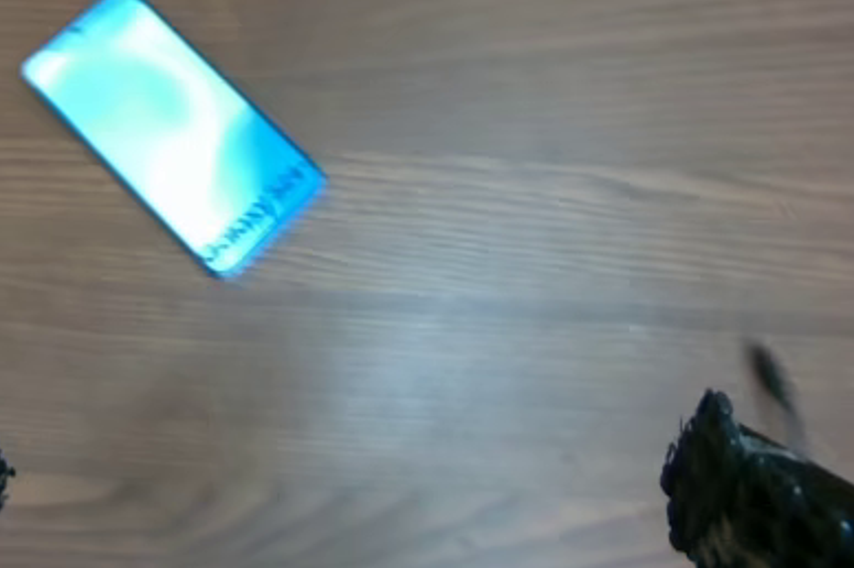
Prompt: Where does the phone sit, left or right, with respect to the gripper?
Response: left

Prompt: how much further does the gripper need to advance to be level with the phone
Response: 266 millimeters

